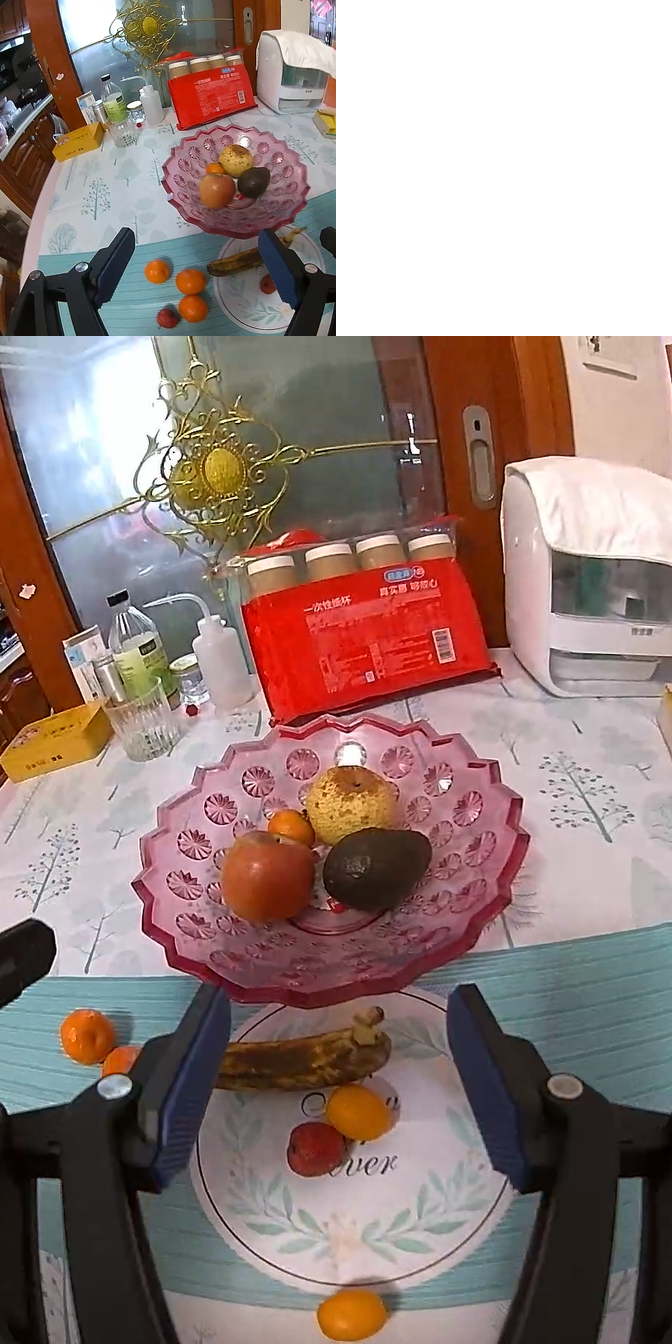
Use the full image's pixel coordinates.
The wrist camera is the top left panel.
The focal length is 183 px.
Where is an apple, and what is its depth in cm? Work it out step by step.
Location: (216, 190)
Edge pixels: (198, 189), (234, 194)
Size in pixels = sqrt((234 - 198)^2 + (194 - 189)^2) = 36 px
Physical size ≈ 6.5 cm
Depth = focal length * physical size / size in pixels = 183 * 6.5 / 36 = 33.0 cm
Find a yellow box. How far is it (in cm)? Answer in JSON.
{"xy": [78, 141], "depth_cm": 49.7}
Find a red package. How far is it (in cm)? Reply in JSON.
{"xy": [210, 99], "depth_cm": 49.6}
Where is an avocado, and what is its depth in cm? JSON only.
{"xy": [253, 181], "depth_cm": 32.5}
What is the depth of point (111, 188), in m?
0.414
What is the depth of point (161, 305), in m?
0.242
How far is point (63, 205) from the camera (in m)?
0.391
